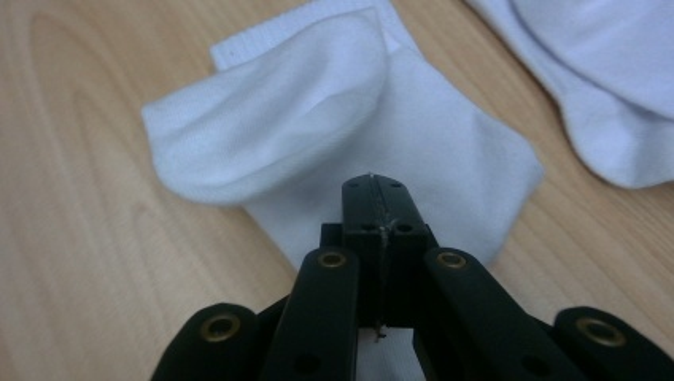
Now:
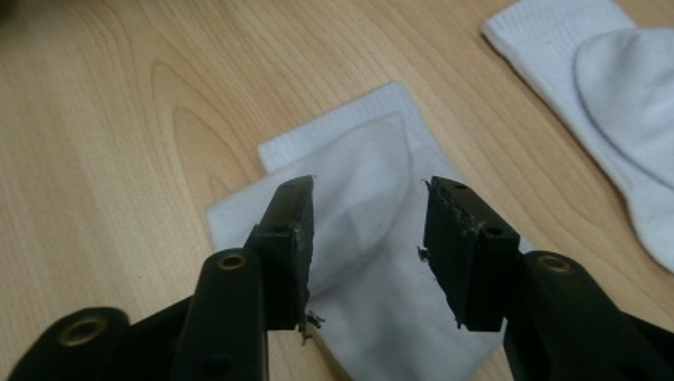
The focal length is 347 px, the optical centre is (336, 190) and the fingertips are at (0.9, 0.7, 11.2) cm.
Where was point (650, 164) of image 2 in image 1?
[584, 65]
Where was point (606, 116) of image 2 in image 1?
[536, 15]
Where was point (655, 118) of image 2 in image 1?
[589, 14]
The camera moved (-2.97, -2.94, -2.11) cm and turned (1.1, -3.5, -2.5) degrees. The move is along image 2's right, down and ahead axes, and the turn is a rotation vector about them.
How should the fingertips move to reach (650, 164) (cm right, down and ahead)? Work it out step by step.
Same point in image 1: (584, 65)
Lens distortion: small
With the camera's turn undone = (584, 65) rotated by (-1.1, 3.5, 2.5) degrees = (621, 79)
Disparity in y = 79 - 164 = -85 px
Pixels from centre = 79 - 190 = -111 px
Depth = (focal length * move down - pixels from centre * move ahead) / disparity = (347 * (-2.94) - (-111) * (-2.11)) / (-85) = (-1020.18 - 234.21) / (-85) = -1254.39 / (-85) = 14.8 cm
Right of the camera ~ 13.6 cm
Down from the camera ~ -1.1 cm
From the fingertips = (right, down, depth) - fingertips = (13.6, -1.1, 14.8) - (0.9, 0.7, 11.2) = (12.7, -1.8, 3.6) cm
Between the fingers? no
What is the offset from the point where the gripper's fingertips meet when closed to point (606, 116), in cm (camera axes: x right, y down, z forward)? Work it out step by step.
Same point in image 1: (536, 15)
Lens distortion: small
With the camera's turn undone = (536, 15) rotated by (-1.1, 3.5, 2.5) degrees = (571, 26)
Disparity in y = 26 - 116 = -90 px
Pixels from centre = 26 - 190 = -164 px
Depth = (focal length * move down - pixels from centre * move ahead) / disparity = (347 * (-2.94) - (-164) * (-2.11)) / (-90) = (-1020.18 - 346.04) / (-90) = -1366.22 / (-90) = 15.2 cm
Right of the camera ~ 12.0 cm
Down from the camera ~ -3.3 cm
From the fingertips = (right, down, depth) - fingertips = (12.0, -3.3, 15.2) - (0.9, 0.7, 11.2) = (11.1, -4.0, 4.0) cm
Between the fingers? no
